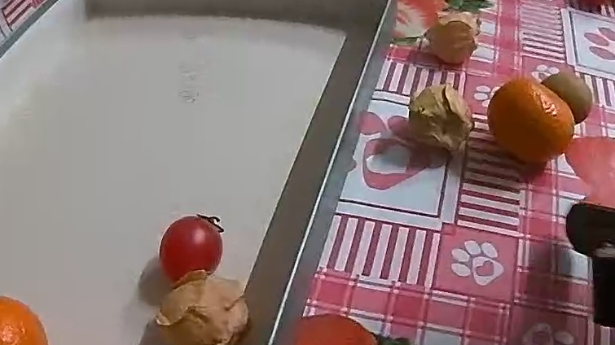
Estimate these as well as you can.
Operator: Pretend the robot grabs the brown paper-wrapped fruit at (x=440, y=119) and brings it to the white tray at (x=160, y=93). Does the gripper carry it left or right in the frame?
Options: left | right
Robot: left
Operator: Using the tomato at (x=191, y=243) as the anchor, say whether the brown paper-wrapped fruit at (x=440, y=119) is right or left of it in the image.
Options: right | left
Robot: right
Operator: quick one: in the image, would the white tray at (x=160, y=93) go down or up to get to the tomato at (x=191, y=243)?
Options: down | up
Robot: down
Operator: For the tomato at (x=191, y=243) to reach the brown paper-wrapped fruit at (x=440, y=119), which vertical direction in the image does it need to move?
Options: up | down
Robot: up
